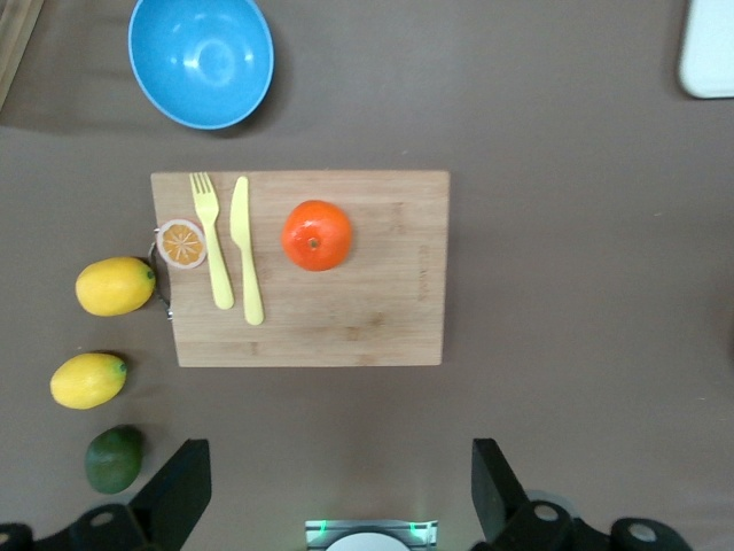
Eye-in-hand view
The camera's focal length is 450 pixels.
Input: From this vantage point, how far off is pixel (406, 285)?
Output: 20.9 inches.
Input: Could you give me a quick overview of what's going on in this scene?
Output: A wooden cutting board sits on a grey-brown surface, holding a yellow fork and knife, a citrus slice and a round orange-red fruit. Two yellow lemons and a green fruit lie to the left, with a blue bowl above. Black gripper fingers reach in from the bottom corners.
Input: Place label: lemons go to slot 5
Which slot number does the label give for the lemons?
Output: The label says the lemons go to slot 5.
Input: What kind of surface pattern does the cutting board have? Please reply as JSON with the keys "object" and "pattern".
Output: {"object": "cutting board", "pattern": "wood grain"}
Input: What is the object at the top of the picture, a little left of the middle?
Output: A blue bowl
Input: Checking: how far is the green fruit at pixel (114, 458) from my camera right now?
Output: 21.8 inches.
